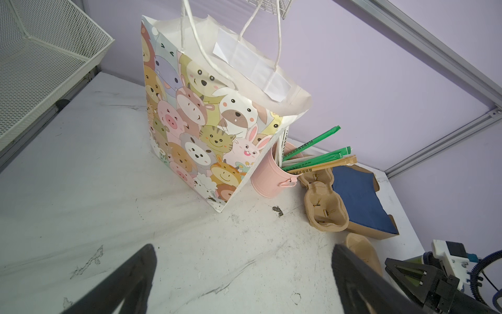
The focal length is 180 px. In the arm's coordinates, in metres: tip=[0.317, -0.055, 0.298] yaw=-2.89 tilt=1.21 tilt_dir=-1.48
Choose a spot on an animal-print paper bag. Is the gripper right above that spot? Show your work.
Animal-print paper bag: at (206, 122)
Going straight down, the gripper lands at: (179, 299)
Gap right in the picture ≈ -0.027 m (measured parallel to the ground, though from here the point appears right of the landing spot)
Gap up in the picture ≈ 0.166 m
Picture right, in the arm's axes = (cos(yaw), sin(yaw)) = (cos(-2.89), sin(-2.89)) = (-0.969, -0.249)
Picture up, in the arm's axes = (-sin(yaw), cos(yaw)) = (0.249, -0.969)
Move = gap right * picture right + gap up * picture up = -0.027 * (-0.969, -0.249) + 0.166 * (0.249, -0.969) = (0.067, -0.154) m
Target = tip + move = (0.317, -0.055) + (0.067, -0.154) = (0.384, -0.209) m
Length of the move = sqrt(0.067^2 + (-0.154)^2) = 0.168 m
Lined up (within 0.02 m)? 0.168 >= 0.02, so no
